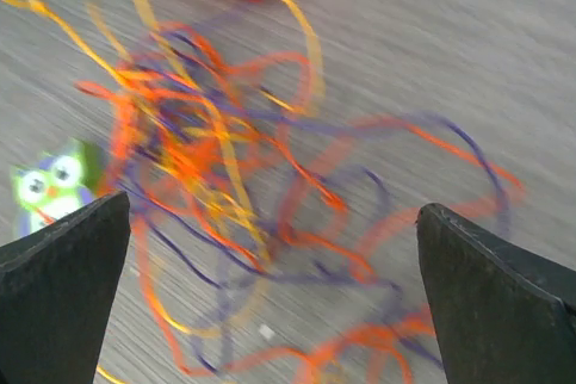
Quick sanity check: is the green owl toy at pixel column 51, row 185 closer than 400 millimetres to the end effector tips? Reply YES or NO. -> YES
